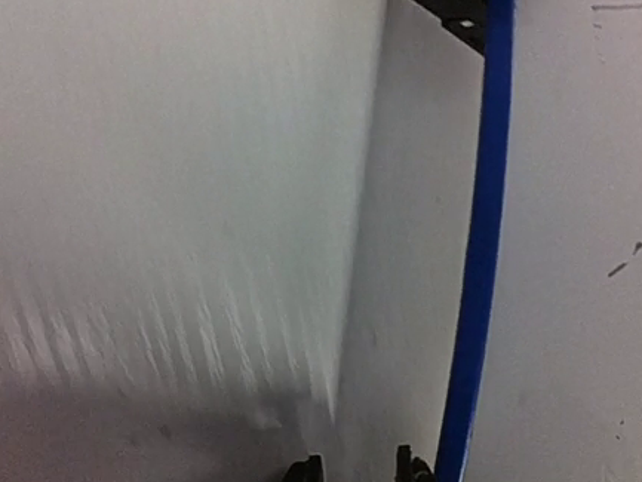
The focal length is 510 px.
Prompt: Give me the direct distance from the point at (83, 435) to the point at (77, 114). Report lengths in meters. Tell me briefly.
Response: 0.046 meters

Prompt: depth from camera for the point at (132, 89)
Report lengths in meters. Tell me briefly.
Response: 0.069 meters or so.

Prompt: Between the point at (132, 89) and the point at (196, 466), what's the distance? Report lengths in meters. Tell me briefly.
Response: Looks like 0.061 meters.

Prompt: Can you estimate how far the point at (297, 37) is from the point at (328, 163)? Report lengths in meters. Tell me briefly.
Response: I'd say 0.025 meters.

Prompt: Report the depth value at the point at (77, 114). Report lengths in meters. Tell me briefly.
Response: 0.063 meters, roughly.

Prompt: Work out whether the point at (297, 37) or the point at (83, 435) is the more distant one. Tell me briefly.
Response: The point at (297, 37) sits farther back.

